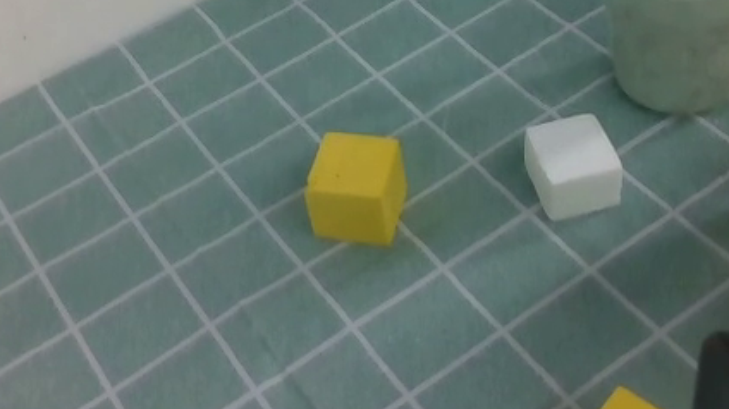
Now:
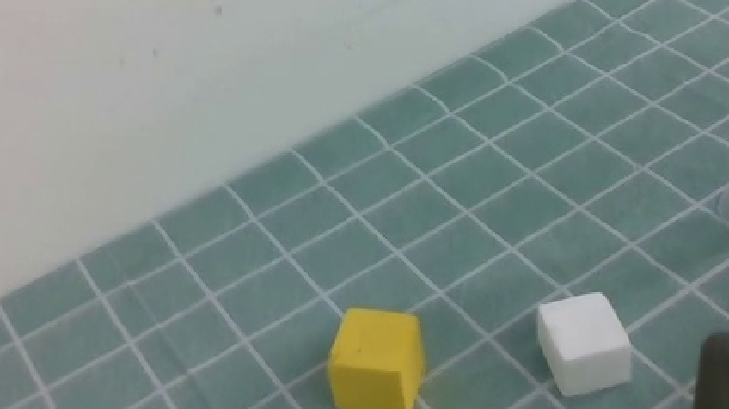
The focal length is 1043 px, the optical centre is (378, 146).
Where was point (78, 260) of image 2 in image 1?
[39, 85]
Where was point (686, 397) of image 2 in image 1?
[678, 218]
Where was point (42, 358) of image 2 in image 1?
[5, 186]
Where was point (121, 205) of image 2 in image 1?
[82, 27]
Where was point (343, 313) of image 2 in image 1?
[320, 138]
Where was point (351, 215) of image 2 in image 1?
[329, 37]
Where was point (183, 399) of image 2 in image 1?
[155, 227]
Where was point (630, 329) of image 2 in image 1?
[621, 150]
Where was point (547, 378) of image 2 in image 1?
[534, 202]
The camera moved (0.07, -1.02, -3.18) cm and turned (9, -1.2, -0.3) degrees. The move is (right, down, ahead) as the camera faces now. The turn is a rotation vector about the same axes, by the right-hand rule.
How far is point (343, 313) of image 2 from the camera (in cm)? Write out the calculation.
In image 1: (320, 138)
Lens distortion: small
Corrected for the turn = (320, 138) rotated by (-9, 1.2, 0.3) degrees = (341, 303)
Disparity in y = 303 - 313 = -10 px
Pixels from centre = 303 - 146 = 157 px
Depth = (focal length * move down - pixels from centre * move ahead) / disparity = (1043 * (-1.02) - 157 * (-3.18)) / (-10) = (-1063.86 - (-499.26)) / (-10) = -564.6 / (-10) = 56.5 cm
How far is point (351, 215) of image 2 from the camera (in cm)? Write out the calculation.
In image 1: (329, 37)
Lens distortion: small
Corrected for the turn = (329, 37) rotated by (-9, 1.2, 0.3) degrees = (351, 201)
Disparity in y = 201 - 215 = -14 px
Pixels from centre = 201 - 146 = 55 px
Depth = (focal length * move down - pixels from centre * move ahead) / disparity = (1043 * (-1.02) - 55 * (-3.18)) / (-14) = (-1063.86 - (-174.9)) / (-14) = -888.96 / (-14) = 63.5 cm
